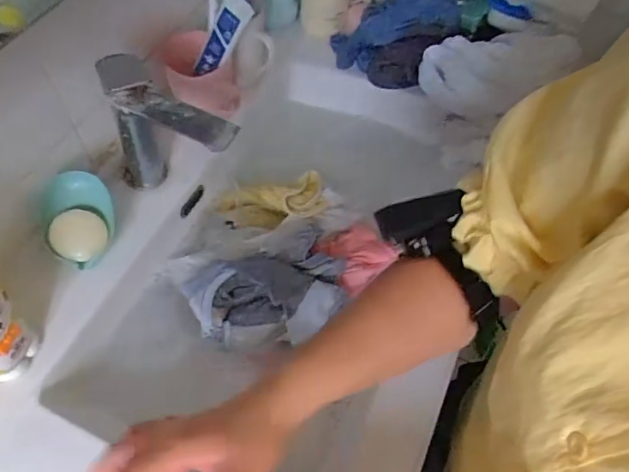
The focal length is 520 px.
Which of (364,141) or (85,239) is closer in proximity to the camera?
(85,239)

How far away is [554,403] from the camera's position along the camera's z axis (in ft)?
0.882

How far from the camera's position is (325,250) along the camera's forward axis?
0.678m

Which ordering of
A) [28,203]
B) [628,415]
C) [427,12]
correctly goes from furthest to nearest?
[427,12] → [28,203] → [628,415]

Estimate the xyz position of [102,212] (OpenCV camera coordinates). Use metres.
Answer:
(-0.251, -0.027, 0.616)

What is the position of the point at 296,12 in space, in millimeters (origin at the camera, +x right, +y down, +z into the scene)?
(-30, -376, 876)

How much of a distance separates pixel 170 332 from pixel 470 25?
2.016 feet

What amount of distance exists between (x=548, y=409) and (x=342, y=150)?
56.5cm

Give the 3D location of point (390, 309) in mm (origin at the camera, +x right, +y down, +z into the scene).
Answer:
(57, 56, 391)

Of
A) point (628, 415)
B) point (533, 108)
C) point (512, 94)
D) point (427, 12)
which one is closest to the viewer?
point (628, 415)

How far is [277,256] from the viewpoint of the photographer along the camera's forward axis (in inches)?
25.99

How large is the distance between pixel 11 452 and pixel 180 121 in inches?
14.35

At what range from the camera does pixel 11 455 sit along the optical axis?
490 mm

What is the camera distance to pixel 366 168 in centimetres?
77.5

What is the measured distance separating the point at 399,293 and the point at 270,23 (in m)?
0.634

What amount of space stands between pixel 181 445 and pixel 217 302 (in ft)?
0.984

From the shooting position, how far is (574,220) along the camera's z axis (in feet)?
0.988

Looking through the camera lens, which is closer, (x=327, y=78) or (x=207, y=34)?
(x=207, y=34)

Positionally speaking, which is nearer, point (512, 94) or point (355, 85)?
point (512, 94)

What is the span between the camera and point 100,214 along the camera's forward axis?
24.20 inches

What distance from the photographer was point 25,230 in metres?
0.574

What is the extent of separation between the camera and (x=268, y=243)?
2.210 feet

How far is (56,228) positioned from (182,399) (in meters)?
0.241
